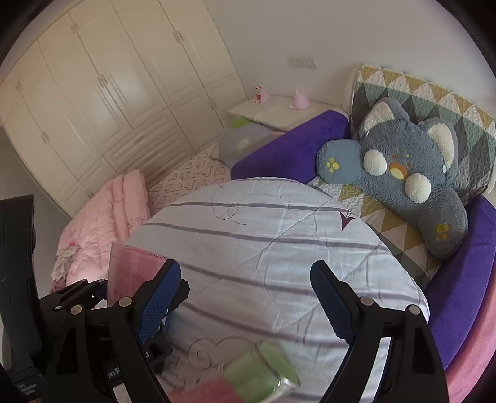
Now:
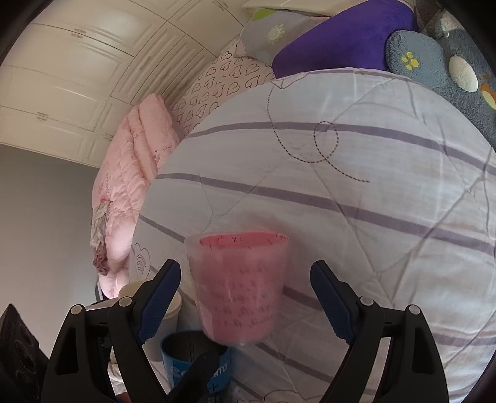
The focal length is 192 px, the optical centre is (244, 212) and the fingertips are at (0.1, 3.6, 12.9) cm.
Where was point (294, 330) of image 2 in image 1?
[208, 292]
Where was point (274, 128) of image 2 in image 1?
[212, 205]
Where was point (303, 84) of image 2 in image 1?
[231, 186]
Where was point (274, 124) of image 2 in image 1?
[213, 204]
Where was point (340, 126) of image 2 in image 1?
[240, 204]
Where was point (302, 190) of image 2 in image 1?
[217, 229]
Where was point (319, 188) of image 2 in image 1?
[225, 228]
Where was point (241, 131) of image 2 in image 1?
[197, 205]
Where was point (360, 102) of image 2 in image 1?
[252, 193]
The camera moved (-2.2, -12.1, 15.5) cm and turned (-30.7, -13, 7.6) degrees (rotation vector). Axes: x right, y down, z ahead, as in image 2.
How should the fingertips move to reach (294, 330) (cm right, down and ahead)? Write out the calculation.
In image 1: (208, 292)
Lens distortion: large, but it has little effect on this depth
With the camera's turn undone = (208, 292) rotated by (30.7, 13, -7.6) degrees = (257, 185)
Disparity in y = 185 - 330 = -145 px
Pixels from centre = 185 - 212 = -27 px
Depth = (focal length * move down - pixels from centre * move ahead) / disparity = (192 * (-12.1) - (-27) * 15.5) / (-145) = (-2323.2 - (-418.5)) / (-145) = -1904.7 / (-145) = 13.1 cm
Right of the camera ≈ 4.1 cm
Down from the camera ≈ 9.6 cm
From the fingertips = (right, down, depth) - fingertips = (4.1, 9.6, 13.1) - (0.1, 3.6, 12.9) = (4.0, 6.0, 0.2) cm
Between the fingers? no
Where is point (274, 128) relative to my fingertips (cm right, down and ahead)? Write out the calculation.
In image 1: (212, 205)
Lens distortion: too large to triangulate
Estimated depth ≈ 15.7 cm
Right of the camera ≈ 2.6 cm
Down from the camera ≈ -7.5 cm
From the fingertips = (right, down, depth) - fingertips = (2.6, -7.5, 15.7) - (0.1, 3.6, 12.9) = (2.5, -11.1, 2.8) cm
Between the fingers? no
